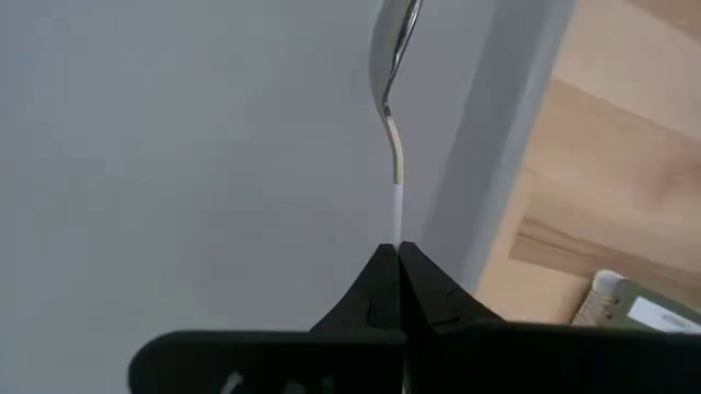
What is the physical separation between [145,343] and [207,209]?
61mm

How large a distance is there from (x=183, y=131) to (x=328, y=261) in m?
0.078

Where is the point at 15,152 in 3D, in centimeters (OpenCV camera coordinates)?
(-11.4, -1.6, 11.8)

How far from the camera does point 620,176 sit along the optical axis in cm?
20.0

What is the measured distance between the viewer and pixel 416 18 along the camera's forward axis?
0.143m

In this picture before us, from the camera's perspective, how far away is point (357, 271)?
0.162m

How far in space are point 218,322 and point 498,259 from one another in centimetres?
14.2

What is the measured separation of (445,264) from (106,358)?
149 mm

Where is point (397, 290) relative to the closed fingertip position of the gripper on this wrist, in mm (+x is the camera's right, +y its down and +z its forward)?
(-1, 1, -33)

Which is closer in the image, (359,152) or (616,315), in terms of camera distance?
(359,152)

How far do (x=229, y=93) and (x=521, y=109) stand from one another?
0.128m

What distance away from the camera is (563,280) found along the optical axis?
0.205m

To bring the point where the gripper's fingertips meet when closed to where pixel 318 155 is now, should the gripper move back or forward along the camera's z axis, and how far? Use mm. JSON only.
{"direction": "forward", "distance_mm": 37}

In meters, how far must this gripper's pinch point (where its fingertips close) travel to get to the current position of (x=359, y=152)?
0.057

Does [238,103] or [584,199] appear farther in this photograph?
[584,199]

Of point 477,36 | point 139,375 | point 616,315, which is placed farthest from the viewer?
point 616,315

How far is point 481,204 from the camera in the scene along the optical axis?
16.8 centimetres

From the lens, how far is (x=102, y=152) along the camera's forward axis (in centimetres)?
12.5

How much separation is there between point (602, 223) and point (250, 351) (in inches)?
9.07

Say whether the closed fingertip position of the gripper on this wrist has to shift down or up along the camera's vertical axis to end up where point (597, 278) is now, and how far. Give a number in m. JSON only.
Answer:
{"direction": "down", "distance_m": 0.028}

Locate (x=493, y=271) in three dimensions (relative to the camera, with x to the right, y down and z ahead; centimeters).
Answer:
(7.5, 3.9, 19.0)

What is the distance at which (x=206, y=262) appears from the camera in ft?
0.468

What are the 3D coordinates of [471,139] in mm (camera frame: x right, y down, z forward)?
(52, -27, 158)

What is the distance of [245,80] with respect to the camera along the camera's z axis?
132 millimetres

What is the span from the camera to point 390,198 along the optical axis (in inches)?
6.21

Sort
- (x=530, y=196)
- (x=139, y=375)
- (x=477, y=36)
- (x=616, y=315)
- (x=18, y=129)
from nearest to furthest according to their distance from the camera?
(x=139, y=375) → (x=18, y=129) → (x=477, y=36) → (x=530, y=196) → (x=616, y=315)
